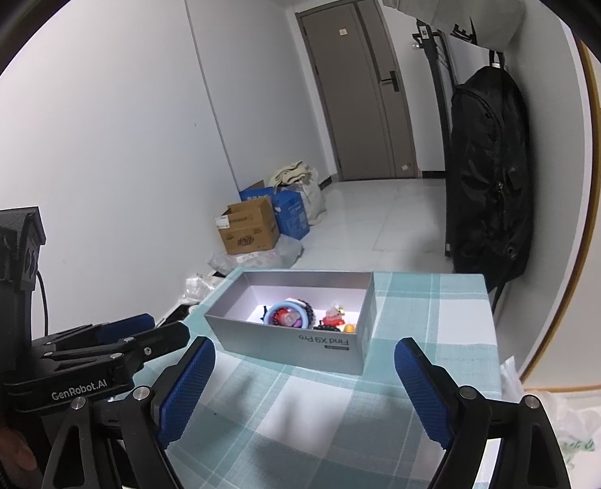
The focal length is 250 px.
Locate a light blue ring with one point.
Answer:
[285,314]

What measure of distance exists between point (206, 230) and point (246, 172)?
1.587 feet

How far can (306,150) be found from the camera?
2.174 meters

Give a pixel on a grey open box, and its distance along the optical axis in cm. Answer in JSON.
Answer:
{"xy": [290, 345], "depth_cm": 23.4}

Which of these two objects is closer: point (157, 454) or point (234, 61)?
point (157, 454)

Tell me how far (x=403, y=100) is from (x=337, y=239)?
157.3cm

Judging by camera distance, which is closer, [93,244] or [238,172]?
[93,244]

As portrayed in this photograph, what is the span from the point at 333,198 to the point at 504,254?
72.98 inches

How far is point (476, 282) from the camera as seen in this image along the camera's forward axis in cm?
28.2

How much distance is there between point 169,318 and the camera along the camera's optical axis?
1.006 metres

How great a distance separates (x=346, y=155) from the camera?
246.8 centimetres

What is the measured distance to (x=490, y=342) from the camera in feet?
0.640

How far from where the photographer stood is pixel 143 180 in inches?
36.10

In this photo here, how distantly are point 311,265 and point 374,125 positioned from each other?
5.559 ft

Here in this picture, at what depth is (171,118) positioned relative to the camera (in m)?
1.001

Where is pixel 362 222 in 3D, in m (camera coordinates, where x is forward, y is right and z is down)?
(1.590, 0.397, -0.147)

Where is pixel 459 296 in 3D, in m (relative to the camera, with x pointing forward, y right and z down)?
(0.271, 0.205, 0.062)

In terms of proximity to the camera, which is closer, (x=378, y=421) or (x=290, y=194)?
(x=378, y=421)

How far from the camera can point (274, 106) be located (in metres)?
1.733
